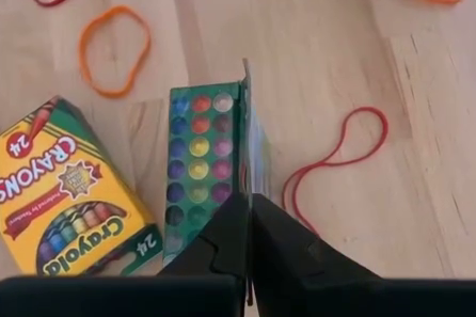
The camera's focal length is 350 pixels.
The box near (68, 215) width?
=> Approximately 7.3 centimetres
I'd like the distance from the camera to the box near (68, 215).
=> Approximately 19.7 centimetres
